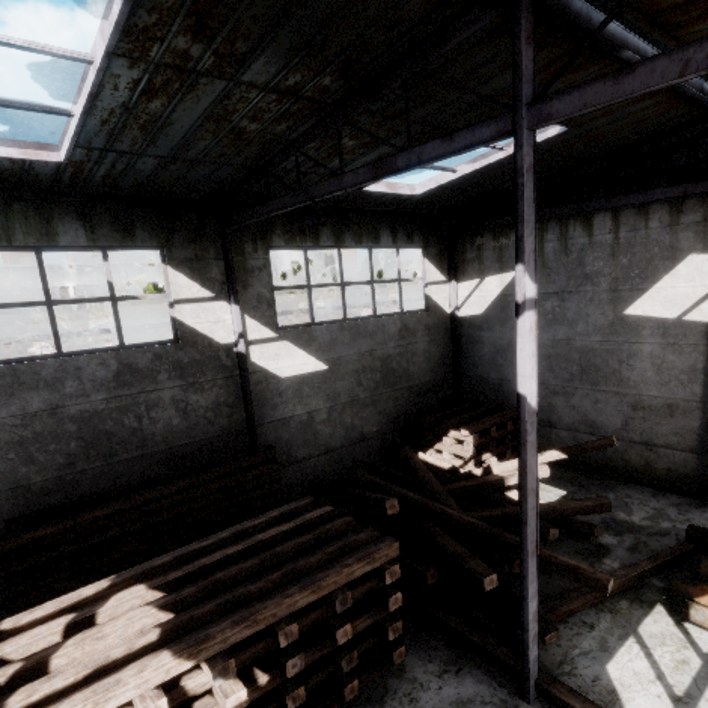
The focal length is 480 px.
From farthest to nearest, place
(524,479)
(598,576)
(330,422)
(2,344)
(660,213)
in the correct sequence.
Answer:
(2,344) → (330,422) → (660,213) → (598,576) → (524,479)

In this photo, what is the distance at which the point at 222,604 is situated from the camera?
5843 mm

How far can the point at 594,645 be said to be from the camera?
693 cm

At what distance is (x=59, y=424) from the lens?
386 inches

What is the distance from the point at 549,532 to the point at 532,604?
295 cm

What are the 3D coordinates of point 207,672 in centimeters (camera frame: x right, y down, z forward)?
(-162, 357, 525)

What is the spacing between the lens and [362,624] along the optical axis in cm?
665

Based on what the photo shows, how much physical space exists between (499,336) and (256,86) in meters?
10.7

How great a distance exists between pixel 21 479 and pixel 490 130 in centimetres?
1003

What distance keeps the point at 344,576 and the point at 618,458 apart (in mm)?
9680

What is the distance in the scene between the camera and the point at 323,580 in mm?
6118

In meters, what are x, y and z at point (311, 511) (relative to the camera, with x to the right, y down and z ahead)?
(-0.71, 2.73, 8.16)

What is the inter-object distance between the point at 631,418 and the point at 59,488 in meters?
13.4

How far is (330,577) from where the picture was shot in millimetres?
6186

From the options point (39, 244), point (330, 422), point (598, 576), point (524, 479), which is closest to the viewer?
point (524, 479)

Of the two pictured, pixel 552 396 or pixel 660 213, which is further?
pixel 552 396

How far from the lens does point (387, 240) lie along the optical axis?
14.6m

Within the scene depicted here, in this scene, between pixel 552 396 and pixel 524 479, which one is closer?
pixel 524 479

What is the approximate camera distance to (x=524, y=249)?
5.28m

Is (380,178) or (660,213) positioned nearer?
(380,178)

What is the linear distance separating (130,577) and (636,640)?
764 cm

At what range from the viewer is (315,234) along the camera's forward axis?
13.1 m

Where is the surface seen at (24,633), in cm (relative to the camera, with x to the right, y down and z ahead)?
(-384, 331, 573)
